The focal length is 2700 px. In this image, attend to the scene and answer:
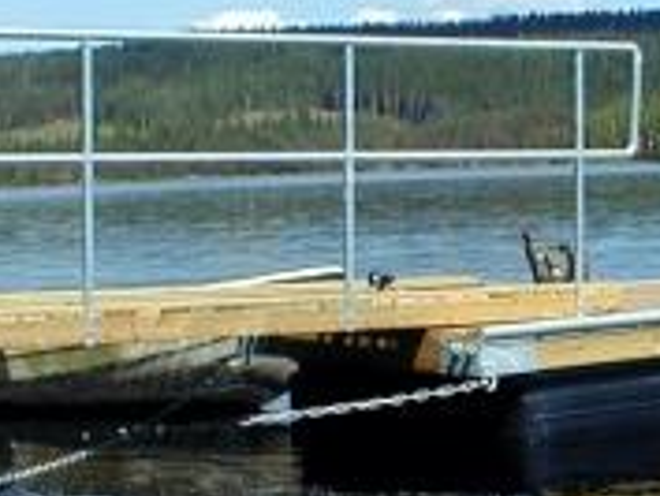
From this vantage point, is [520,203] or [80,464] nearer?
[80,464]

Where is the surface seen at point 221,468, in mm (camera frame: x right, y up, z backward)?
(-781, -1598, -19801)

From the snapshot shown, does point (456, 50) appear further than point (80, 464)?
No

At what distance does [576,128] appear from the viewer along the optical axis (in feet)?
58.6

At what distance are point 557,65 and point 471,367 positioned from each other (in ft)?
8.33

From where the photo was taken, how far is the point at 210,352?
885 inches

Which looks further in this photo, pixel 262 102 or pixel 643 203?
pixel 643 203

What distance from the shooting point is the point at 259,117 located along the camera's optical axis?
18980mm

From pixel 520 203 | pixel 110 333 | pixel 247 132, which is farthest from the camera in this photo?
pixel 520 203

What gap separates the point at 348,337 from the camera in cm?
1877

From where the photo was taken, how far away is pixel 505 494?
57.7ft

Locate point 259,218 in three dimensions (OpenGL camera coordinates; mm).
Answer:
(-1668, 709, -64346)

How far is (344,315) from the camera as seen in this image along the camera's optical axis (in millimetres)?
17231

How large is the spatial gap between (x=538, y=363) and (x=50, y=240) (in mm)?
42539

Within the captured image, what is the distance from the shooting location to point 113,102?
18210 mm

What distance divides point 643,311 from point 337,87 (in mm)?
2797

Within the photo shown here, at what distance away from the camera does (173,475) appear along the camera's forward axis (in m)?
19.5

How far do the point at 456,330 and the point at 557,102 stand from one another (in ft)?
7.31

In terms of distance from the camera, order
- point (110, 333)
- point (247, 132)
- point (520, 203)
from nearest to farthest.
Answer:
1. point (110, 333)
2. point (247, 132)
3. point (520, 203)

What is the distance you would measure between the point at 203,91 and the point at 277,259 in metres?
20.6

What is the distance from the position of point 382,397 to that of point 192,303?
2.15m

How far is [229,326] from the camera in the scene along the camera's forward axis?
54.8ft

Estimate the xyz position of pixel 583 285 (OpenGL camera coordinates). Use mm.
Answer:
(1740, -257, -18506)
